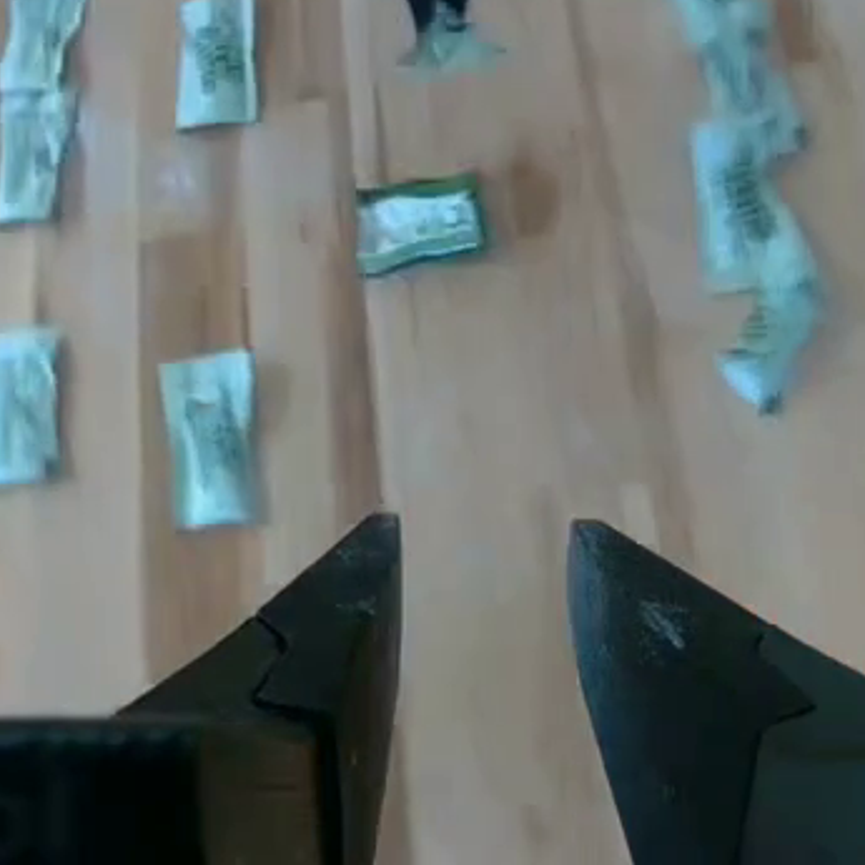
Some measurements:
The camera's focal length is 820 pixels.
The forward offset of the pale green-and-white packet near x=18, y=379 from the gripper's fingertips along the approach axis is 19.4 centimetres.
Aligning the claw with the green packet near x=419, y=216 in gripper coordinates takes 1.1 centimetres left and 2.5 centimetres up.
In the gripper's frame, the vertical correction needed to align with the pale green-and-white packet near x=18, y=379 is 3.4 centimetres down.
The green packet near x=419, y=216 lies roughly 20.7 centimetres from the fingertips.
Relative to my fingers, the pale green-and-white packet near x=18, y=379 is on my left.
